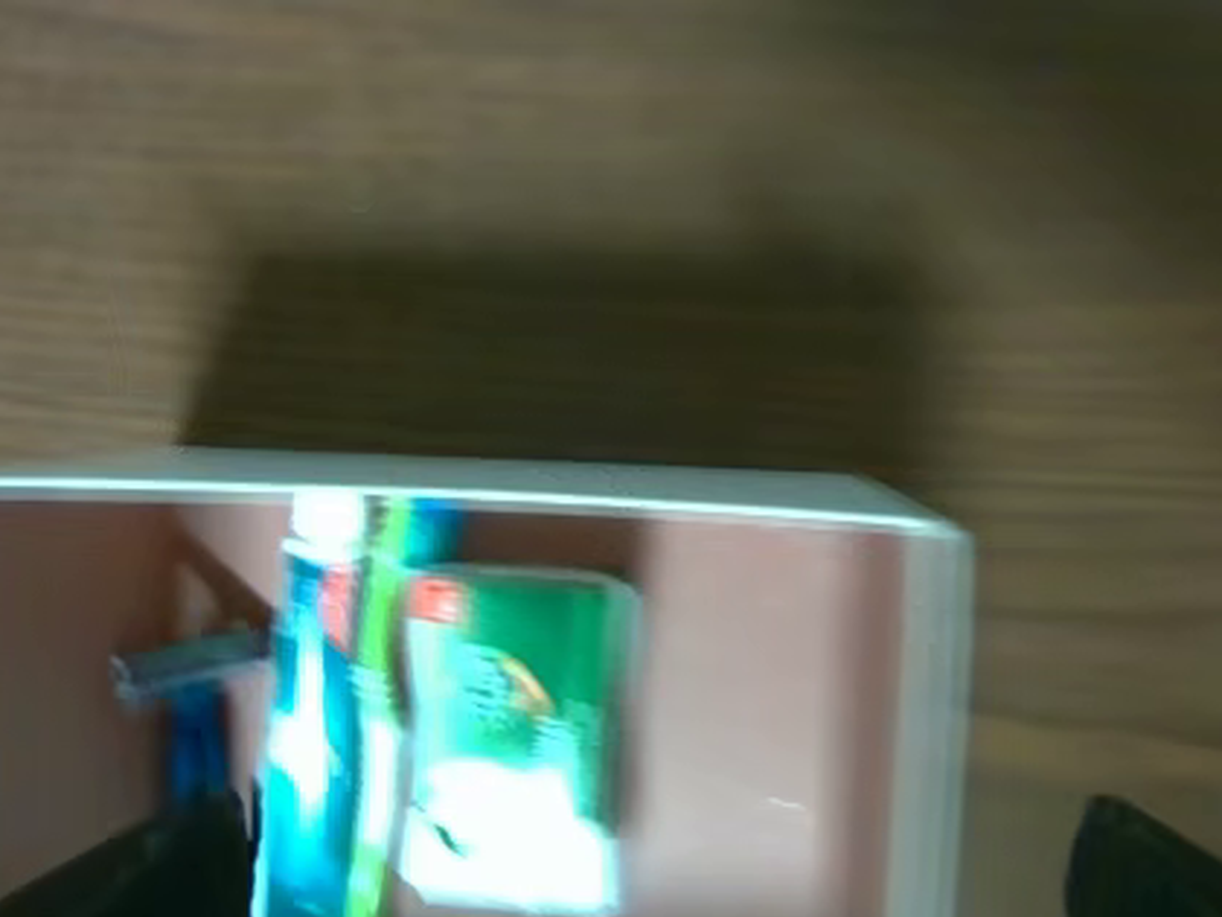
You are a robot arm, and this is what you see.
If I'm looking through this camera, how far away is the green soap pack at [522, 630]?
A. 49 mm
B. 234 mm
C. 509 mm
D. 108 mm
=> B. 234 mm
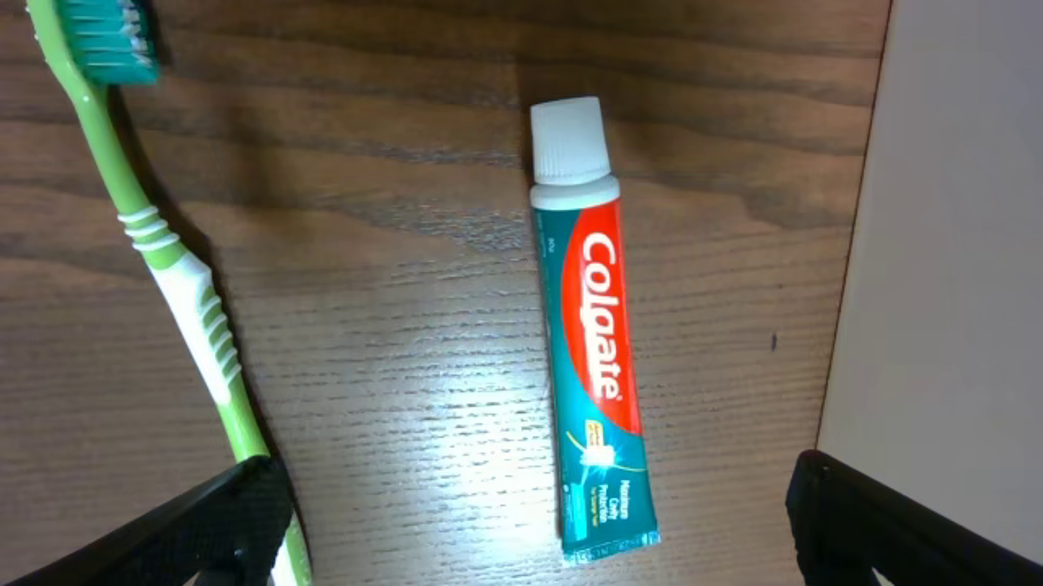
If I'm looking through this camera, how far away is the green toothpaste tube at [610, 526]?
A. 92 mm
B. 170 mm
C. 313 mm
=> B. 170 mm
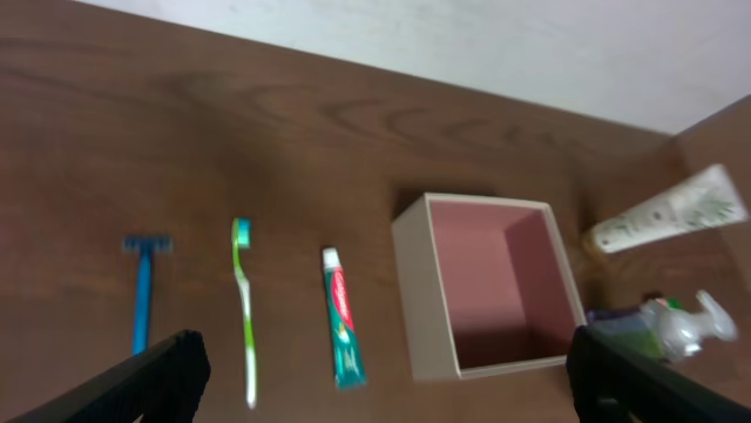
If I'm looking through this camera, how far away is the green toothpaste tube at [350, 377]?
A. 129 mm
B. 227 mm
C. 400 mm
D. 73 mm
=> C. 400 mm
